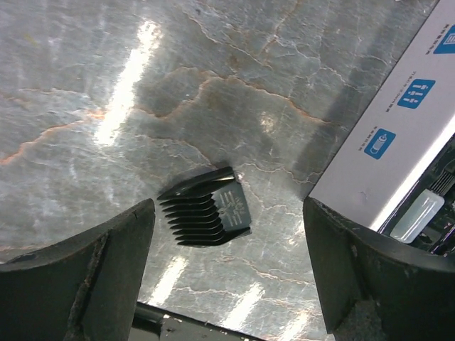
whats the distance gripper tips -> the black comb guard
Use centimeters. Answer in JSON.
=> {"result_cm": 2.9}
